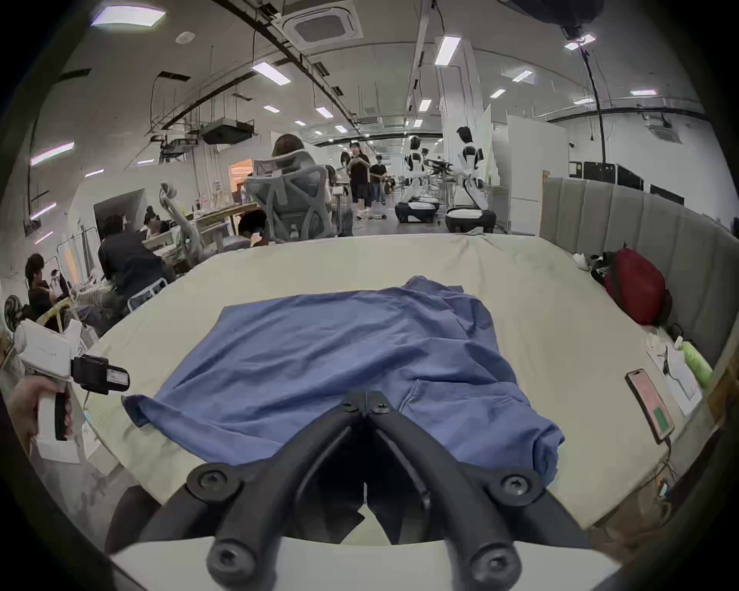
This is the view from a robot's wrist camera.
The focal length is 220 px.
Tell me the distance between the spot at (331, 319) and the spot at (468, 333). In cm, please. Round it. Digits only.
27
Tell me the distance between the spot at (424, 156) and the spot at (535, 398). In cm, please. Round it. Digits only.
417
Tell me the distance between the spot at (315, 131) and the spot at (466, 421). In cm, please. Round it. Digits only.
852
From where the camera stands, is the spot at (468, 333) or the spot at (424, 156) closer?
spot at (468, 333)
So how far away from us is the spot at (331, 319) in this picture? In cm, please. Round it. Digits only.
44
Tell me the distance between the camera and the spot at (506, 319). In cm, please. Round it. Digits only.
40
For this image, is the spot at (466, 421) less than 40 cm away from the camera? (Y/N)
Y.
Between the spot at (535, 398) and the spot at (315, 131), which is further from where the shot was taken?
spot at (315, 131)
